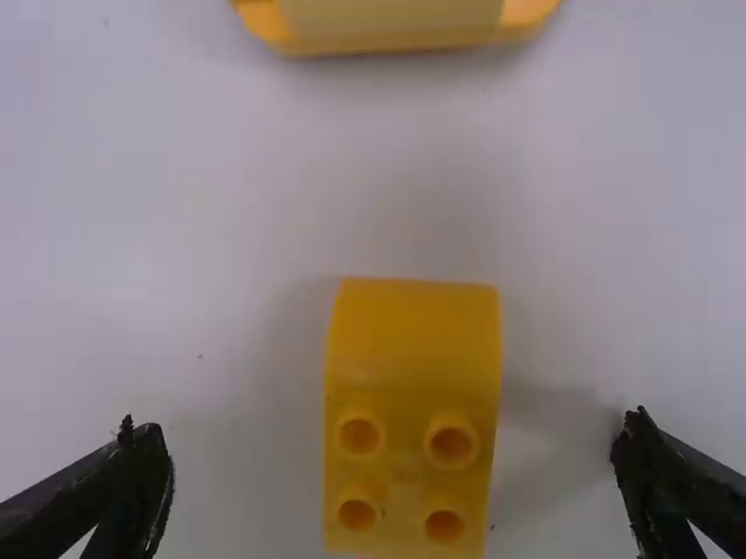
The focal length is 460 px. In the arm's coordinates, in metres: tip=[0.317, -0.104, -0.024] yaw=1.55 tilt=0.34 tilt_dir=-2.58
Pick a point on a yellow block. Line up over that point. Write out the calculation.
Yellow block: pixel (414, 407)
Going straight down, the gripper lands at: (385, 448)
Error right in the picture ≈ 0.008 m
Error up in the picture ≈ 0.016 m
Picture right, in the arm's axes = (cos(yaw), sin(yaw)) = (cos(1.55), sin(1.55)) = (0.021, 1.000)
Picture up, in the arm's axes = (-sin(yaw), cos(yaw)) = (-1.000, 0.021)
Move = error right × picture right + error up × picture up = 0.008 × (0.021, 1.000) + 0.016 × (-1.000, 0.021) = (-0.016, 0.008) m
Target = tip + move = (0.317, -0.104) + (-0.016, 0.008) = (0.301, -0.096) m
Length of the move = √((-0.016)² + 0.008²) = 0.018 m
Lined up before moving (within 0.02 m)? 0.018 < 0.02, so yes
